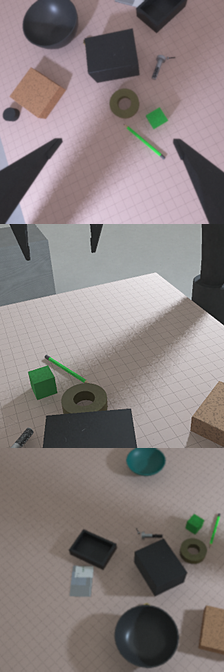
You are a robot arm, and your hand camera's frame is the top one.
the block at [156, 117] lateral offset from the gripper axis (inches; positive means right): 2.5
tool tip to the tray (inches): 14.9
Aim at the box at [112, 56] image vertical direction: up
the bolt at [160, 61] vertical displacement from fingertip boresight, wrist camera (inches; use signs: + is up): 1.6
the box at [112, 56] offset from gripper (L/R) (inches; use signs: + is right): -1.1
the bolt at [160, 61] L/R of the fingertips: right
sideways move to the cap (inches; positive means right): -11.3
